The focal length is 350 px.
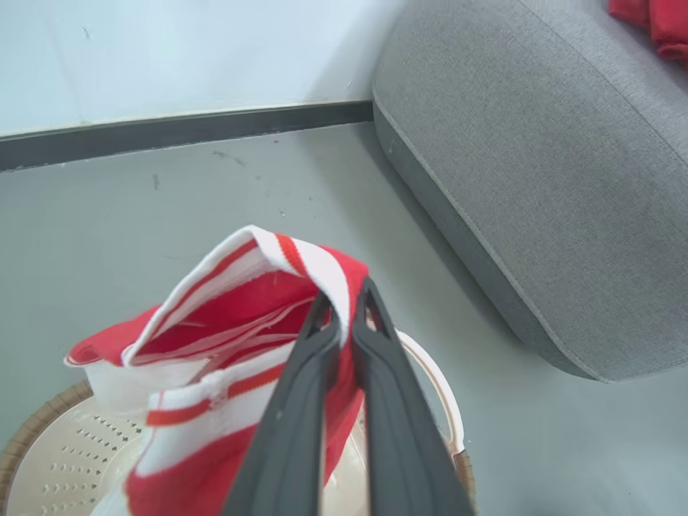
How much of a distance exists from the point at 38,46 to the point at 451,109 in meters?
0.478

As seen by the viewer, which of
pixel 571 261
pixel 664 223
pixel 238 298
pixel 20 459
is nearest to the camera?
pixel 238 298

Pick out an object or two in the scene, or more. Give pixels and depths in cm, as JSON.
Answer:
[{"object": "clothing", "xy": [208, 337], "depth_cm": 13.2}]

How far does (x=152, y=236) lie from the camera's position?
0.457 metres

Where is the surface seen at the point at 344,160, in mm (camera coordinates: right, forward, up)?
(3, 649, 179)

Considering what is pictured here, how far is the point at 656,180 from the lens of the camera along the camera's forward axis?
31.7 cm

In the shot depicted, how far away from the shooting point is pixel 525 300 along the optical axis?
438 millimetres

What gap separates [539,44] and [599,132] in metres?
0.117

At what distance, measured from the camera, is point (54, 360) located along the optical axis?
1.160 feet

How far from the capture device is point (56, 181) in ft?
1.466

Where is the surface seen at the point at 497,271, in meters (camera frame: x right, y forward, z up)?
(0.209, 0.465, -0.018)

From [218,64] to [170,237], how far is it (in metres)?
0.248

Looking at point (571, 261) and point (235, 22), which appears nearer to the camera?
point (571, 261)

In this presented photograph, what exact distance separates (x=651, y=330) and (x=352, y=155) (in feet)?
1.697

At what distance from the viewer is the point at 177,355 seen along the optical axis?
0.435ft

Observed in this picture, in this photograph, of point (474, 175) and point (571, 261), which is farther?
point (474, 175)

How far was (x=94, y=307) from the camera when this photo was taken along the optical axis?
0.392 meters

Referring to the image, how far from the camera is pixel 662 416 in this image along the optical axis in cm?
58.1
